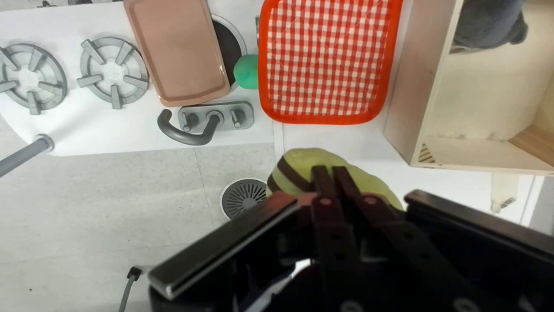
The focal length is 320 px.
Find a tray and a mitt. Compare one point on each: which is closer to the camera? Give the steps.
Tray: pixel (177, 56), depth ≈ 61.7 cm
Mitt: pixel (329, 60), depth ≈ 25.6 cm
Compare the depths: 25.6 < 61.7
Answer: mitt
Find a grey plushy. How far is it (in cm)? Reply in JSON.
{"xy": [489, 24], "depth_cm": 19.8}
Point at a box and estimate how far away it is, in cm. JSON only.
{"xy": [413, 87], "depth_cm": 23.2}
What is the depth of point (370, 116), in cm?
27.2
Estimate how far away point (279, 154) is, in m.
0.294
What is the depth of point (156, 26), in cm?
59.4
